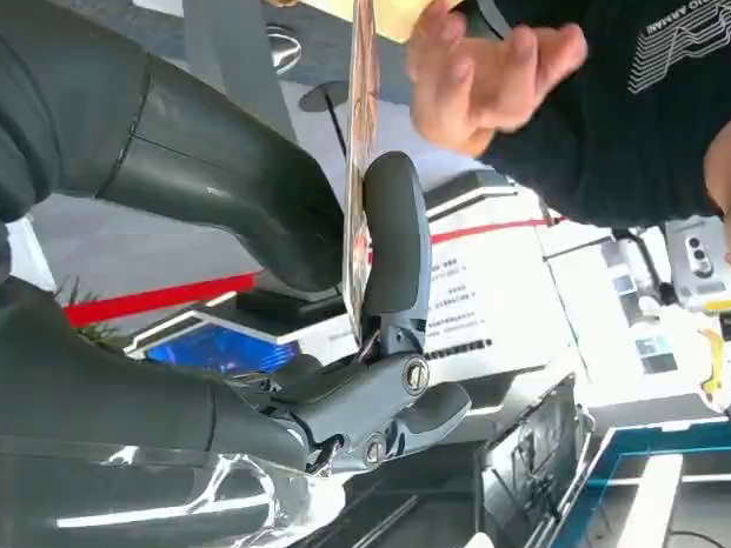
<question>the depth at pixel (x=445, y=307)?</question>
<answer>The camera is separated from pixel (x=445, y=307) by 5.83 m.</answer>
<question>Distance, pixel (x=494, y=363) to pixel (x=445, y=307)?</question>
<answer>The Euclidean distance from pixel (x=494, y=363) to pixel (x=445, y=307) measures 0.83 m.</answer>
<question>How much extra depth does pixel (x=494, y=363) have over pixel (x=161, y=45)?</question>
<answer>The distance from the camera to pixel (x=494, y=363) exceeds that to pixel (x=161, y=45) by 3.88 m.</answer>
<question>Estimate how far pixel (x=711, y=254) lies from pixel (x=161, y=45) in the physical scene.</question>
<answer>The segment joining pixel (x=161, y=45) and pixel (x=711, y=254) has a length of 1.87 m.</answer>
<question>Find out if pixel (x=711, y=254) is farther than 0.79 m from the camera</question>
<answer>yes</answer>
